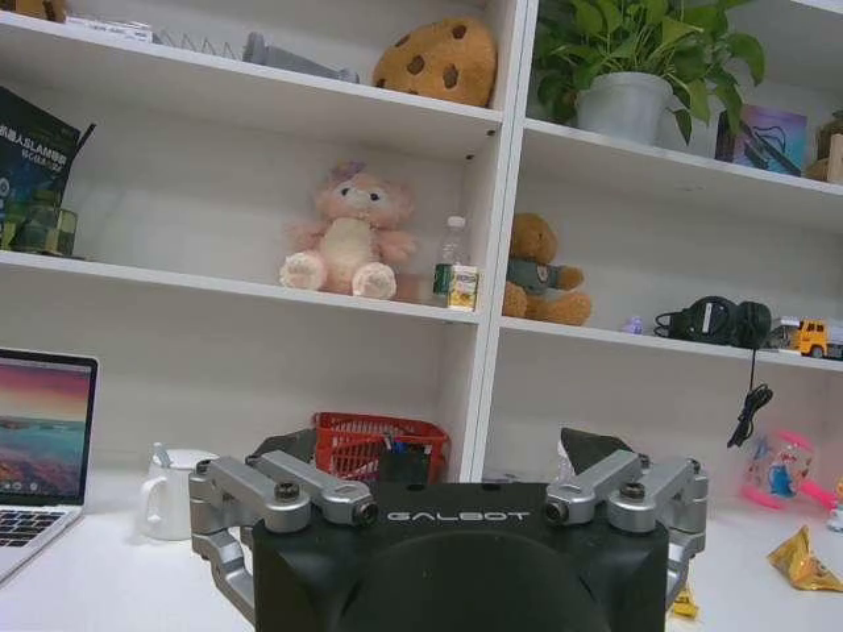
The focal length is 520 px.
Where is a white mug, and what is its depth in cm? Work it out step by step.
Location: (171, 494)
Edges: (158, 538), (185, 449)
Apparent size = √((185 - 158)² + (538 - 449)²) = 93 px
Real size ≈ 11.4 cm
Depth = focal length × real size / apparent size = 520 × 11.4 / 93 = 63.7 cm
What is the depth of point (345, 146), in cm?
106.7
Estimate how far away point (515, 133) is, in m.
0.88
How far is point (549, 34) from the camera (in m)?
0.99
